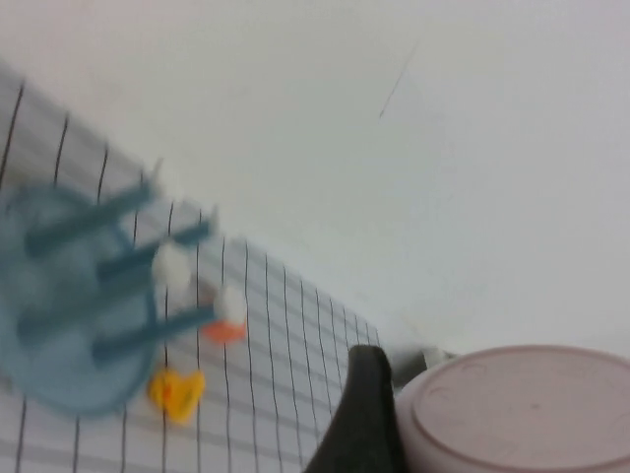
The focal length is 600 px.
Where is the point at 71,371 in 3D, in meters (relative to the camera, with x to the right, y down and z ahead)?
(-0.199, 0.106, 0.489)

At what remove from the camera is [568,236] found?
0.832 metres

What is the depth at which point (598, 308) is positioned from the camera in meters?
1.020

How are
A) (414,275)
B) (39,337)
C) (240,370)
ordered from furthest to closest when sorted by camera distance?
(414,275), (240,370), (39,337)

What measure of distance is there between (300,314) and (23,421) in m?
0.424

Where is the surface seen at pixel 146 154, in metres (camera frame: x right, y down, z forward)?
(-0.180, -0.092, 0.634)

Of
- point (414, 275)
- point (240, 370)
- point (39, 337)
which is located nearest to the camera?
point (39, 337)

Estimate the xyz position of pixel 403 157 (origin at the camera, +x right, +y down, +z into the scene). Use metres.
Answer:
(0.098, -0.096, 0.680)

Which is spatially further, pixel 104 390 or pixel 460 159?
pixel 460 159

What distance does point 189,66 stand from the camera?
0.548m

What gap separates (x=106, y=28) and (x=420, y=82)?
0.294 m

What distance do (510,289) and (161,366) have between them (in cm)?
58.7

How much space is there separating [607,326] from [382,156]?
653mm

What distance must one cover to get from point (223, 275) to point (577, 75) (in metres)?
0.431

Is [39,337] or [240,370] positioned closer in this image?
[39,337]

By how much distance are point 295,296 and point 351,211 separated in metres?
0.156

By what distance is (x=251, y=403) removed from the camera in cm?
65.1

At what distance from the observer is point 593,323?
1.064m

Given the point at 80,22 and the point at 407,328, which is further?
the point at 407,328

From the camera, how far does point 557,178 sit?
72.9 cm

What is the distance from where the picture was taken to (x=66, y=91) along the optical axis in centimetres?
55.4

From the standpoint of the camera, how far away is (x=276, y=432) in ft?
2.204

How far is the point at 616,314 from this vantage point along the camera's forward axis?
1044 mm
